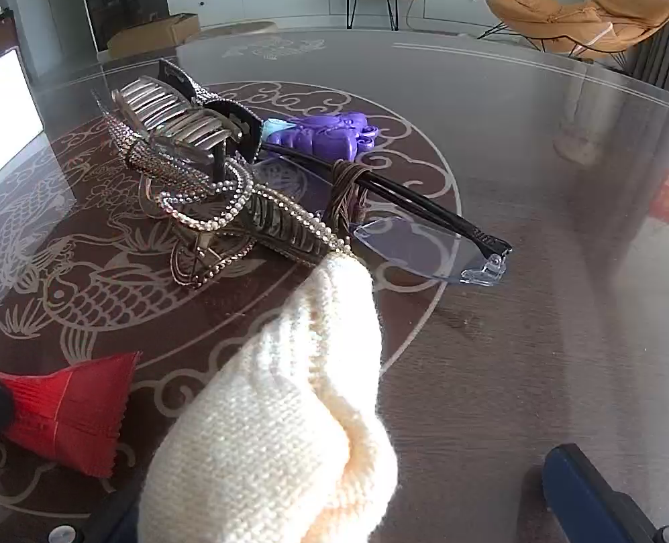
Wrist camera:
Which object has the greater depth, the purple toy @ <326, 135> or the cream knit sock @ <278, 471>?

the purple toy

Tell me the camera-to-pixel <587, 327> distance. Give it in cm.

13.6 cm

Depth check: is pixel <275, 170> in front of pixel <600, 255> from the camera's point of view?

no

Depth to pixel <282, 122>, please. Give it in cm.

21.2 cm

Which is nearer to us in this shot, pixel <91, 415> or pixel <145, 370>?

pixel <91, 415>

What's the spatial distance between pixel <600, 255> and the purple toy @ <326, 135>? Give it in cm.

14.0 cm

